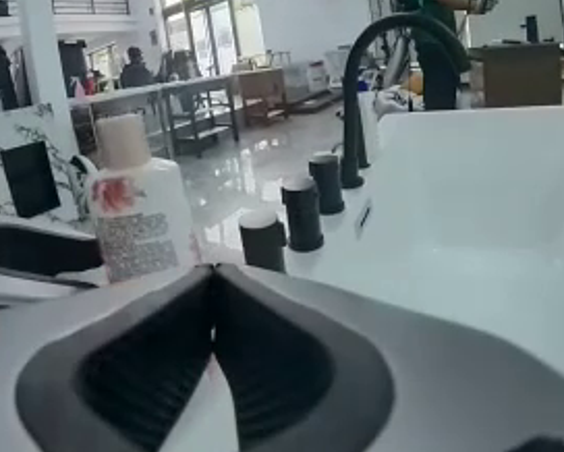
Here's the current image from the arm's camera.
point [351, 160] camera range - 56.4 centimetres
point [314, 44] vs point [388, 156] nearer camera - point [388, 156]
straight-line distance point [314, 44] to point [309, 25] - 36.2 centimetres
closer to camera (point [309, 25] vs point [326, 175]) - point [326, 175]
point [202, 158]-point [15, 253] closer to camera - point [15, 253]
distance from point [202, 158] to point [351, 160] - 273.7 centimetres
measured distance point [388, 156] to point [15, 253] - 79.3 centimetres
